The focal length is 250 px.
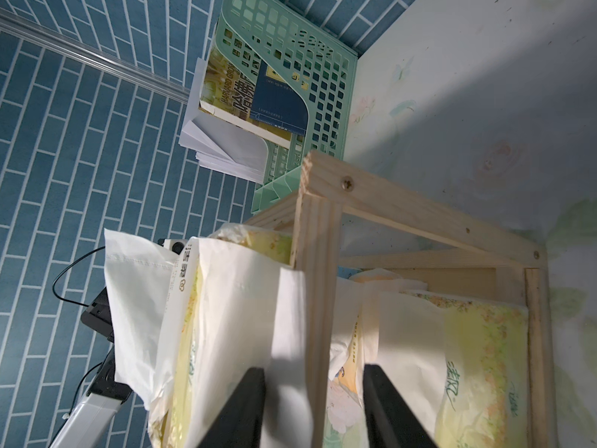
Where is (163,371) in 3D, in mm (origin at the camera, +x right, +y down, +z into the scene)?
(-96, 98, 179)

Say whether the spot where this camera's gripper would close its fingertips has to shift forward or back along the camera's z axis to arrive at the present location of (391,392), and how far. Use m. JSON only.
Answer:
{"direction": "back", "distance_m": 0.019}

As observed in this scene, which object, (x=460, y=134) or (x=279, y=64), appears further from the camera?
(x=279, y=64)

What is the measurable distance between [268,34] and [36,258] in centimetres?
73.9

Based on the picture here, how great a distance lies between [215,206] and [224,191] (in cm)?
5.7

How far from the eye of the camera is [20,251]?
24.91 inches

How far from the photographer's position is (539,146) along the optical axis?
0.226 metres

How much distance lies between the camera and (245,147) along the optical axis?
68.7 cm

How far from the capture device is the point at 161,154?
78.7 cm

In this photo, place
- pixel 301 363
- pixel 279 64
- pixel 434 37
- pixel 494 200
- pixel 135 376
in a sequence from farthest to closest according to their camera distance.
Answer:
pixel 279 64
pixel 434 37
pixel 494 200
pixel 135 376
pixel 301 363

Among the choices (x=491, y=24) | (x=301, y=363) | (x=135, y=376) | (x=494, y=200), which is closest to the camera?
(x=301, y=363)

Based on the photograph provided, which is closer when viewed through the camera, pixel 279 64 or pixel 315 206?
pixel 315 206

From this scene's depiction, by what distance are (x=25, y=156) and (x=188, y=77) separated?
445 millimetres

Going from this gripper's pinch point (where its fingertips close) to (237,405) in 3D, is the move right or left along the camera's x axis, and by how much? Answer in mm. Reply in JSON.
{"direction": "left", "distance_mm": 22}

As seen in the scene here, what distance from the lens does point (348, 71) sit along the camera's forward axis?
0.546m

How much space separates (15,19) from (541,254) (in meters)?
1.106

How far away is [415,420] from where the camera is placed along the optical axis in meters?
0.065

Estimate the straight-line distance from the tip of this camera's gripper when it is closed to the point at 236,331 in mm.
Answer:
35

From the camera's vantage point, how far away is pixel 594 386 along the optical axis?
167 mm

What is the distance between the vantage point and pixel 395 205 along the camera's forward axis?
0.126 meters

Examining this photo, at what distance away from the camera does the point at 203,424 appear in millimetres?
105

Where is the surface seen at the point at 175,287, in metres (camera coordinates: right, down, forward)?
(-0.094, 0.046, 0.195)

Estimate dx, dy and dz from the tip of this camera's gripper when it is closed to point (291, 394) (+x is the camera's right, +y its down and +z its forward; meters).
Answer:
(-0.006, 0.003, -0.005)

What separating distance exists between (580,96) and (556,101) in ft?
0.050

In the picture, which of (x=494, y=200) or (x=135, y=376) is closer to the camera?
(x=135, y=376)

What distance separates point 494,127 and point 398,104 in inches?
6.91

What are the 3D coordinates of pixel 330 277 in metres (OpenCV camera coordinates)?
(0.014, 0.021, 0.106)
